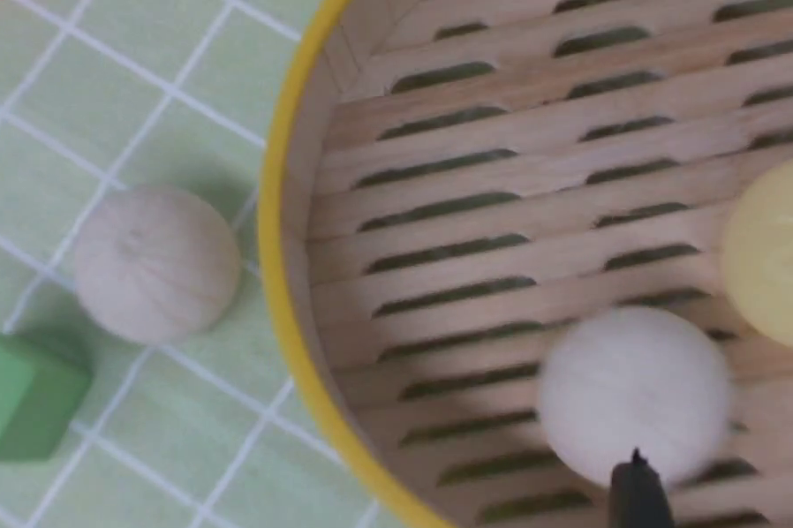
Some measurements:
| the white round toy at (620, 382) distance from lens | 8.4 inches |
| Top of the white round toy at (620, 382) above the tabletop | 2.5 inches |
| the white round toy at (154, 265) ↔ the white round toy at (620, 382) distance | 5.7 inches |
